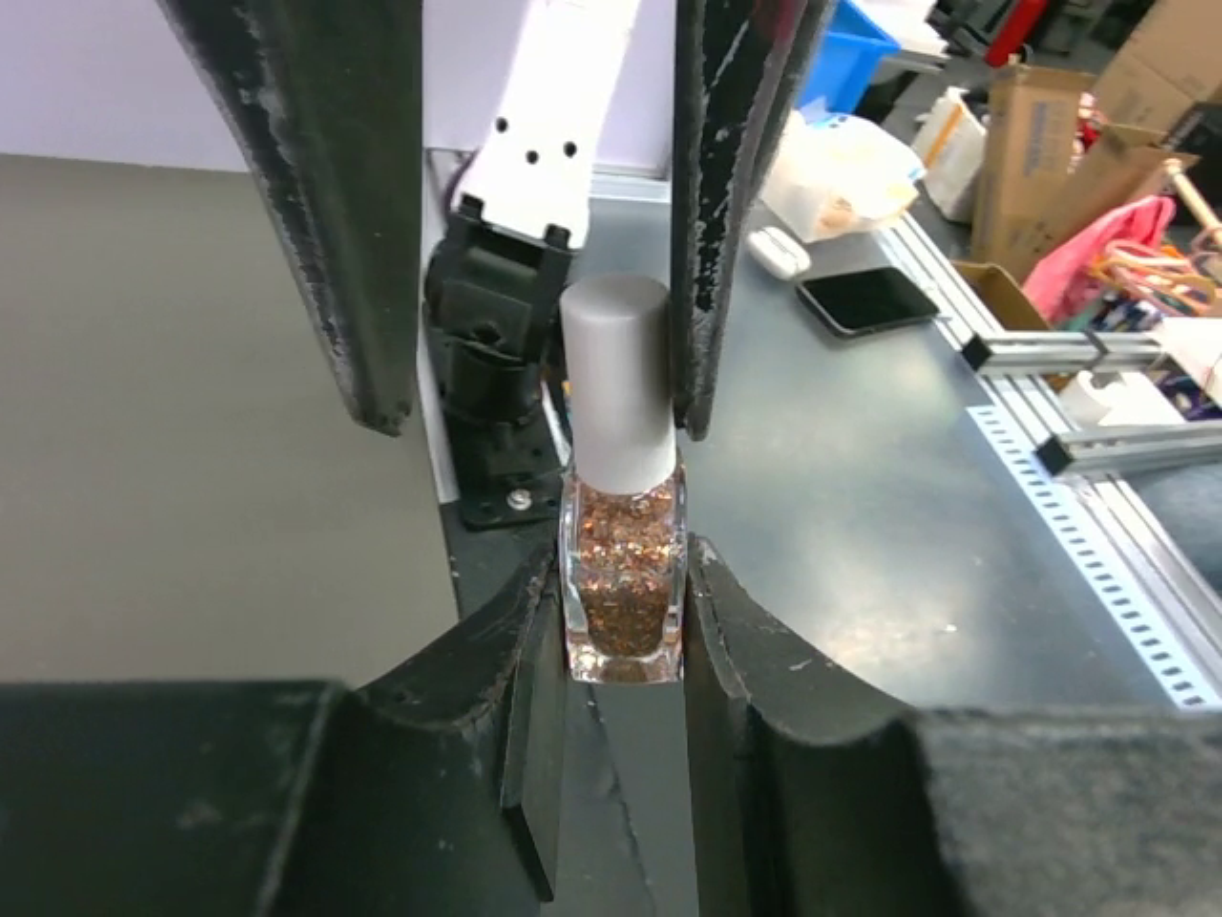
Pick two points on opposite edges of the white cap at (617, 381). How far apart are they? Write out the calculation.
True size ≈ 3.2 cm
Opposite edges: (612, 275), (624, 493)
Apparent size = sqrt((624 - 612)^2 + (493 - 275)^2) = 218 px
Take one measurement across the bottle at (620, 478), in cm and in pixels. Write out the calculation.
True size ≈ 1.9 cm
Opposite edges: (566, 478), (682, 478)
Apparent size = 682 - 566 = 116 px
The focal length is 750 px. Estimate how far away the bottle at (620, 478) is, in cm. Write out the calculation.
Distance from the camera = focal length * true size / apparent size = 750 * 1.9 / 116 = 12.3 cm
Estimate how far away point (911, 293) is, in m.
0.74
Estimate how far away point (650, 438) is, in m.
0.11
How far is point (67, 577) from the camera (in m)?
0.36
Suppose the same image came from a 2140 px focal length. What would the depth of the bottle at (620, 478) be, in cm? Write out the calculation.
Distance from the camera = focal length * true size / apparent size = 2140 * 1.9 / 116 = 35.1 cm
